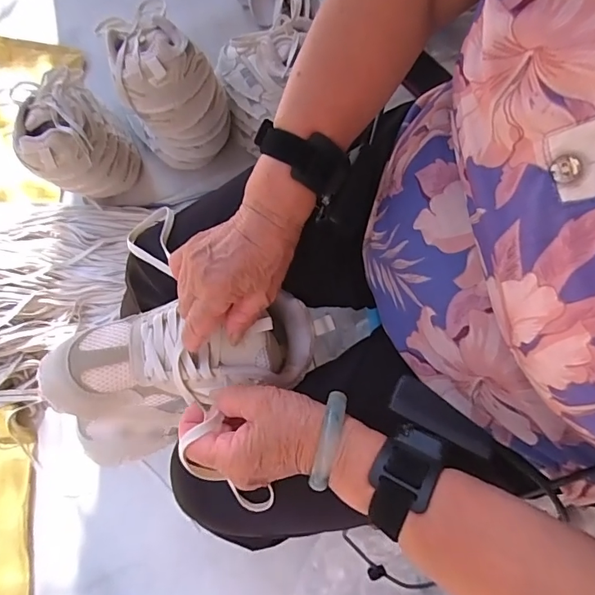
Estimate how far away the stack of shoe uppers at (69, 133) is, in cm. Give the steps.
Endpoints: (44, 75), (128, 190)
Physical size ≈ 24.2 cm
Apparent size = √((128 − 44)² + (190 − 75)²) = 142 px
Focal length ≈ 440 px
Depth = focal length × physical size / apparent size = 440 × 24.2 / 142 = 75.0 cm
